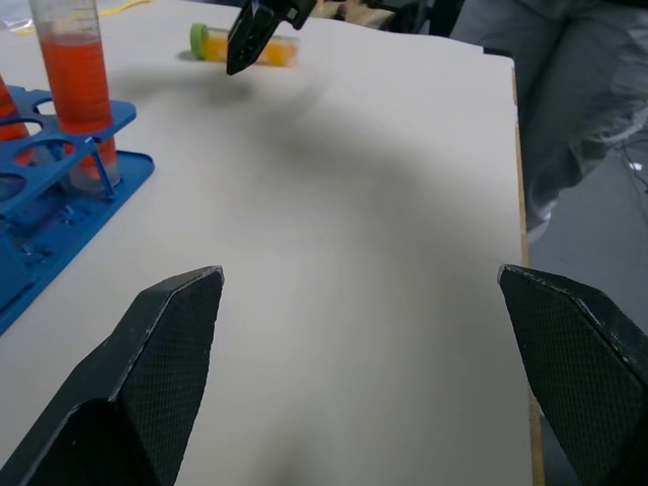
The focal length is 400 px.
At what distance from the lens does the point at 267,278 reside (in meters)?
0.212

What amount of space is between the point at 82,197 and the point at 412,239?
0.208 meters

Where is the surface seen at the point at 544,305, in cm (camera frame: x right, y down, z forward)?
(4.5, 1.3, 8.1)

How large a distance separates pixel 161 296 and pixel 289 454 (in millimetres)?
102

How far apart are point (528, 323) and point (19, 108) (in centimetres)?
30.0

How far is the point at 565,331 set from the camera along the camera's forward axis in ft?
0.241

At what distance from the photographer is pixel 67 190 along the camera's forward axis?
0.252m

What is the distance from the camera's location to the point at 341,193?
0.275 metres

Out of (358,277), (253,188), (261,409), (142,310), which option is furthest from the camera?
(253,188)

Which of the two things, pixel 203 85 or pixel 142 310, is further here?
pixel 203 85

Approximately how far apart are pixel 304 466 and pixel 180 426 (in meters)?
0.089

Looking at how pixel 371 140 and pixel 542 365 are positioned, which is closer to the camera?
pixel 542 365

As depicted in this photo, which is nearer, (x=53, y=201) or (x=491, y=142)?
(x=53, y=201)

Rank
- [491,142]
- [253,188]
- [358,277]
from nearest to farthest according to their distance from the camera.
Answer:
[358,277], [253,188], [491,142]

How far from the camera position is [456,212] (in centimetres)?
27.0

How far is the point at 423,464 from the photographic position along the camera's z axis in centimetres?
14.8

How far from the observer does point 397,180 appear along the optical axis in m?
0.293

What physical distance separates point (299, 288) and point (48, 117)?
0.187 meters

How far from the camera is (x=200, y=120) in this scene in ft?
1.124

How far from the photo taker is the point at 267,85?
1.337 ft

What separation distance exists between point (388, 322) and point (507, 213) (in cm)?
13.8

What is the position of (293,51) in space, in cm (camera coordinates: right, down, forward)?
(-3.4, -21.9, 45.2)

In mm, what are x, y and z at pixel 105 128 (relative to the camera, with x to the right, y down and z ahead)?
(-130, -69, 237)
